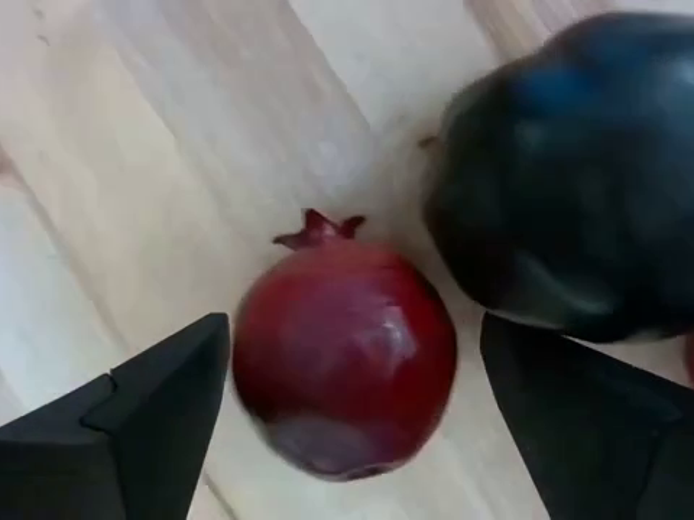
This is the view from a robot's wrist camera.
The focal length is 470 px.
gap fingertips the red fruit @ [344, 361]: 0.023 m
